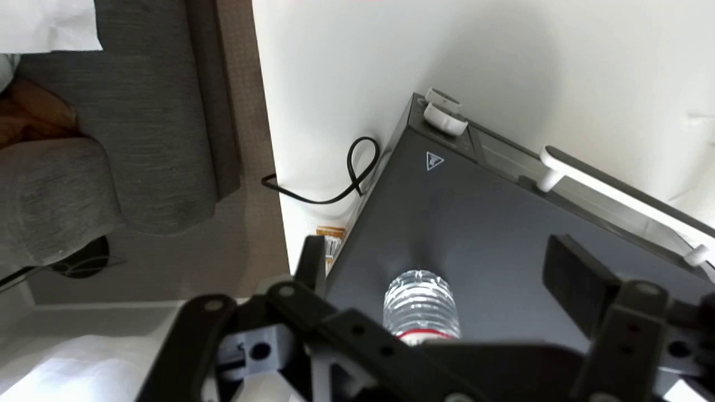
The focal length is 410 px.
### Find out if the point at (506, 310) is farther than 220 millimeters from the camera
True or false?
true

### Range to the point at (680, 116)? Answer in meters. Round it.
It's about 0.50 meters away.

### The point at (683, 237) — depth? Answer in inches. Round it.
The camera is 15 inches from the point at (683, 237).

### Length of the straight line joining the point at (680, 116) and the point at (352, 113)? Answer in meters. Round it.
Around 0.41 meters.

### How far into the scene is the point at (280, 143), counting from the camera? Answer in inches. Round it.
I'd say 23 inches.

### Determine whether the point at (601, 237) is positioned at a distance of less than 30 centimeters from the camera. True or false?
false

